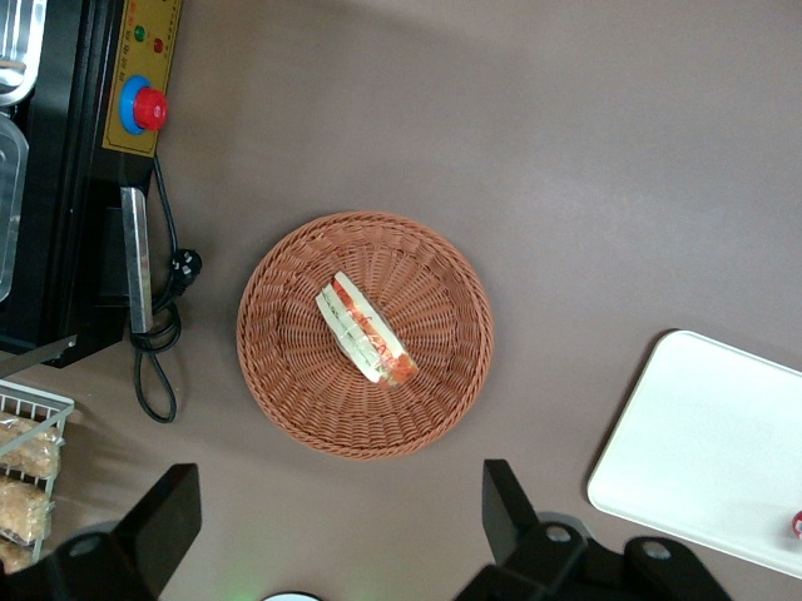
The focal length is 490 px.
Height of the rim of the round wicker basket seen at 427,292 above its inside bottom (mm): 44 millimeters
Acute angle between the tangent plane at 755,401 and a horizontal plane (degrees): 0 degrees
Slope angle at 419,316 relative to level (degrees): 1 degree
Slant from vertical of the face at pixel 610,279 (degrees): 90 degrees
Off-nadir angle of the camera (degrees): 11 degrees
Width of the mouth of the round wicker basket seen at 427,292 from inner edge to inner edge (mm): 274 millimeters
